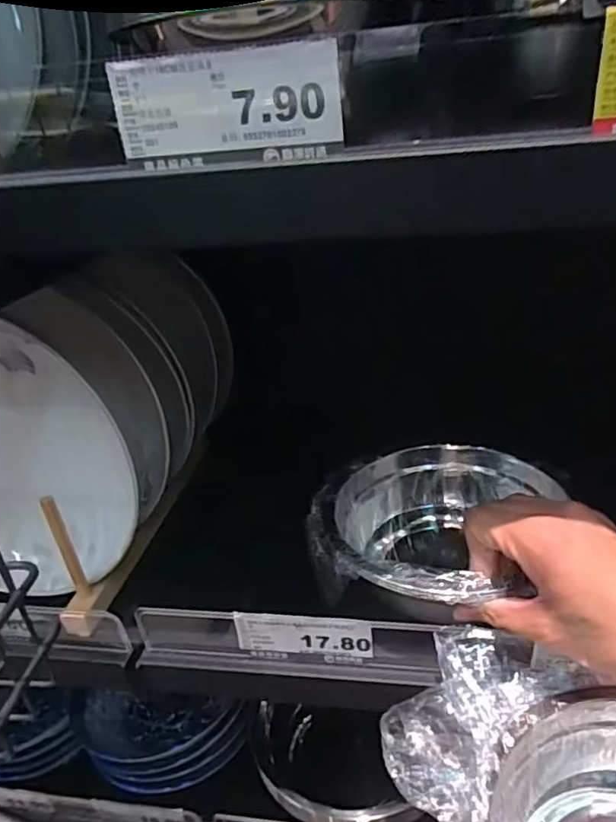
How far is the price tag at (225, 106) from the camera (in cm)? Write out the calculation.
Edge pixels: (115, 112), (343, 91)
Real span: about 9.0 cm
Span in the image = sqrt((343 - 115)^2 + (112 - 91)^2) = 229 px
Focal length: about 590 px
Depth = focal length * real span / span in the image = 590 * 9.0 / 229 = 23.2 cm
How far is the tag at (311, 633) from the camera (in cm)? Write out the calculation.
Edge pixels: (235, 631), (372, 641)
Real span: about 9.2 cm
Span in the image = sqrt((372 - 235)^2 + (641 - 631)^2) = 137 px
Depth = focal length * real span / span in the image = 590 * 9.2 / 137 = 39.6 cm
